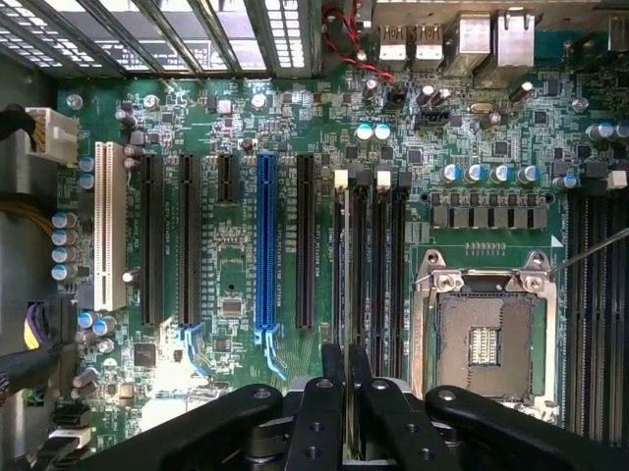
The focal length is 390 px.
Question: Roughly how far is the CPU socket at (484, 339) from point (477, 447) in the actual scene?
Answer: approx. 12.2 centimetres

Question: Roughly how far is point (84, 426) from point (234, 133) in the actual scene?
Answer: approx. 17.9 centimetres

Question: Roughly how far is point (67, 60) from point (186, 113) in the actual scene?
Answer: approx. 5.9 centimetres

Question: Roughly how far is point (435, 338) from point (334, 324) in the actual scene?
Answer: approx. 5.4 centimetres

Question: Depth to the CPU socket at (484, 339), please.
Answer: approx. 20.4 centimetres

